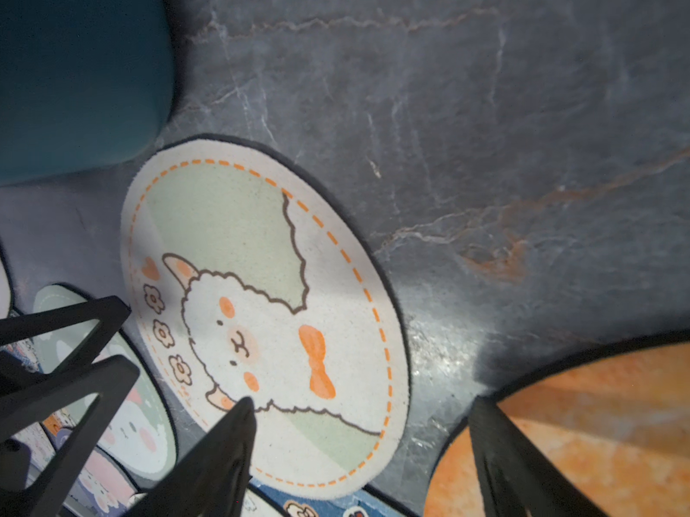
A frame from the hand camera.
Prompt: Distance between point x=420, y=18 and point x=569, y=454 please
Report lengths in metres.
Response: approx 0.128 m

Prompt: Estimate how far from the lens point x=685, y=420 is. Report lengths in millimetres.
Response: About 72 mm.

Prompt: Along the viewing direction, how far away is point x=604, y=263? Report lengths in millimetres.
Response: It's about 74 mm away.

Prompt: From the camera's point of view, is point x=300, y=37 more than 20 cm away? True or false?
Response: false

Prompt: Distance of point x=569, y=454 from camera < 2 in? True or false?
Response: false

